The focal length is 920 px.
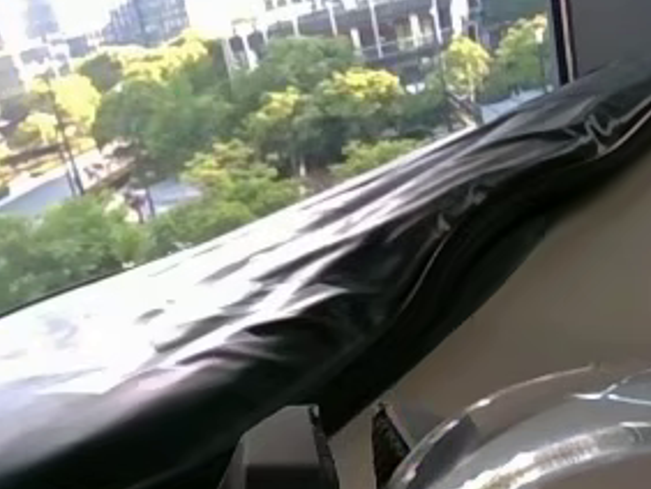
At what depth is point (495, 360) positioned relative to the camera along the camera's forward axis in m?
0.336

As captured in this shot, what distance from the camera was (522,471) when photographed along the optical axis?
0.245 feet

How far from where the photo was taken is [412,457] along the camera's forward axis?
0.244ft

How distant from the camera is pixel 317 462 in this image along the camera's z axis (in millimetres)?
75
